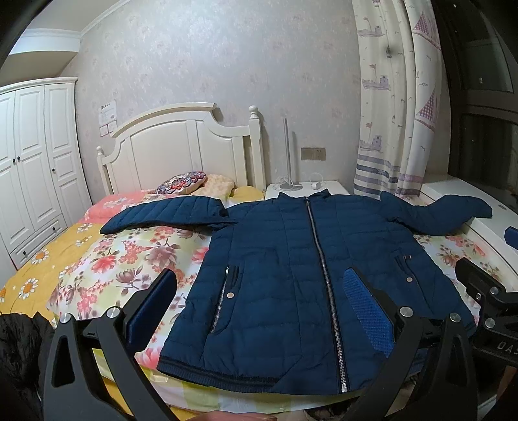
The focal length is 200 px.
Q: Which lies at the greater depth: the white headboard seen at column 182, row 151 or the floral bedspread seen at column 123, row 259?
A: white headboard
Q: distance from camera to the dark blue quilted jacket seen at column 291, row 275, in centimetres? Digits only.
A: 35.9
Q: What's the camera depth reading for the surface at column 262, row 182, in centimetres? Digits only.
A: 139.6
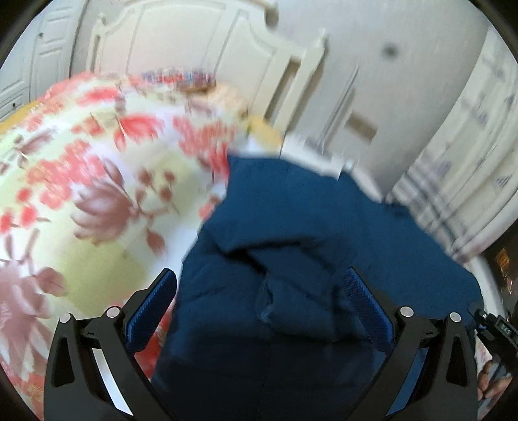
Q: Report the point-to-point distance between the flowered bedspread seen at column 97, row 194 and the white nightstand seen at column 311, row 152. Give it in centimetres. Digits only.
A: 85.8
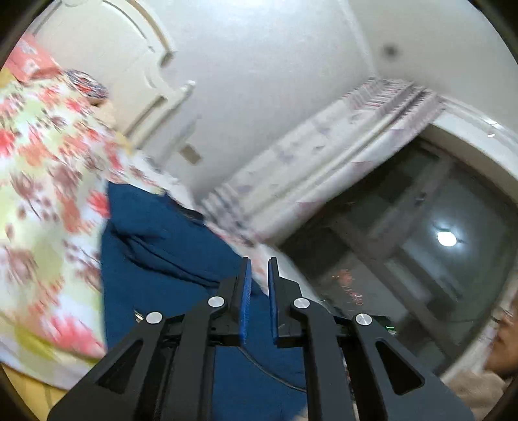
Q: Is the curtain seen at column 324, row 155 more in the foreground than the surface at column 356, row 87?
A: Yes
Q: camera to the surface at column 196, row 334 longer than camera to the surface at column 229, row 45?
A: No
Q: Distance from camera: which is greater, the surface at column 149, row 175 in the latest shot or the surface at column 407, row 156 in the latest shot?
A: surface at column 407, row 156 in the latest shot
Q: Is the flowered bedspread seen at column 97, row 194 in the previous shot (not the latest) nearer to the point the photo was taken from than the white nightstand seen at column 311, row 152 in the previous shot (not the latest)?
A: Yes
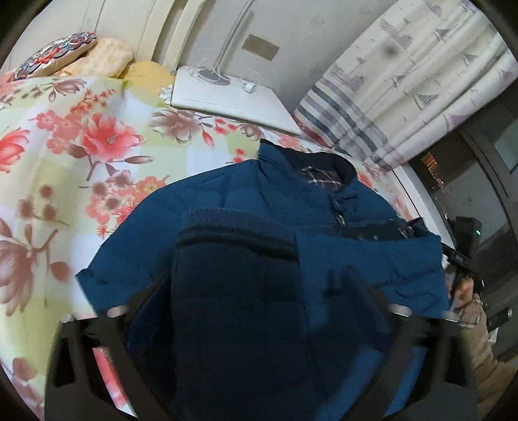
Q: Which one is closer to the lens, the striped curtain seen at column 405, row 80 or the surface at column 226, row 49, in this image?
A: striped curtain seen at column 405, row 80
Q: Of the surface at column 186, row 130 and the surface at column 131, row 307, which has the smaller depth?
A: surface at column 131, row 307
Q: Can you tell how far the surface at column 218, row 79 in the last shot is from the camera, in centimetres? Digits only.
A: 69.6
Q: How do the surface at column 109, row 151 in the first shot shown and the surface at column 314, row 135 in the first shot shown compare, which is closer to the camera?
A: surface at column 314, row 135 in the first shot shown
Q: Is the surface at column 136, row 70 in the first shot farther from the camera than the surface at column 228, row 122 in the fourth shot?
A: Yes
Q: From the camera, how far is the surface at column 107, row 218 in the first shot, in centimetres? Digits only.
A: 114.8
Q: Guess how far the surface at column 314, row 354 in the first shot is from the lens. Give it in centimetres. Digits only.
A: 21.2
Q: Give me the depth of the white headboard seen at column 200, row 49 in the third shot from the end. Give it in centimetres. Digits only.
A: 72.4
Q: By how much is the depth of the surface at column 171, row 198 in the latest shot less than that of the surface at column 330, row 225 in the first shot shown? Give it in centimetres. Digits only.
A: 34.4
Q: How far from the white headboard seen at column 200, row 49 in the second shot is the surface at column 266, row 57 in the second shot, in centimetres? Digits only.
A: 34.8
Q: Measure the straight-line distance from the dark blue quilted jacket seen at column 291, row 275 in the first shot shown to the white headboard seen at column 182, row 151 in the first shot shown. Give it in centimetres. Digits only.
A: 133.6
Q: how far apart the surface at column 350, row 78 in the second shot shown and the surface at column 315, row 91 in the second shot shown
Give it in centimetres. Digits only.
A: 19.8
